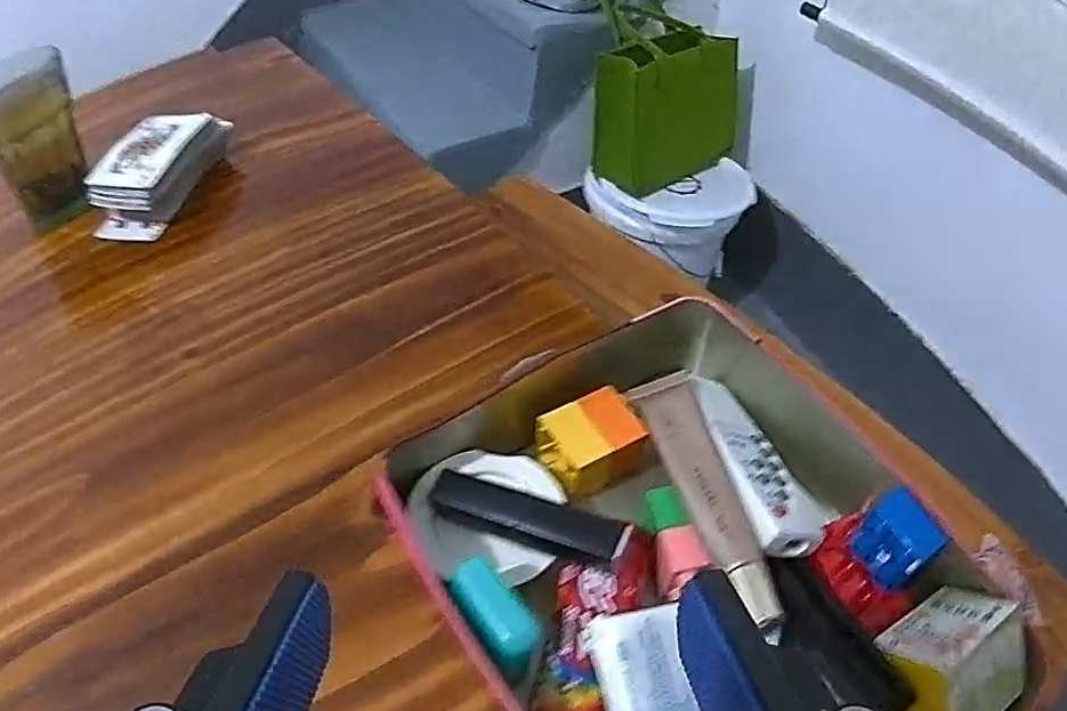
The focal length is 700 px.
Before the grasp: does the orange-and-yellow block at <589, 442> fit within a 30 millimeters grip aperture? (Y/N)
N.
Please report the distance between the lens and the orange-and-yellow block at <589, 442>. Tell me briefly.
Somewhere near 300 millimeters.
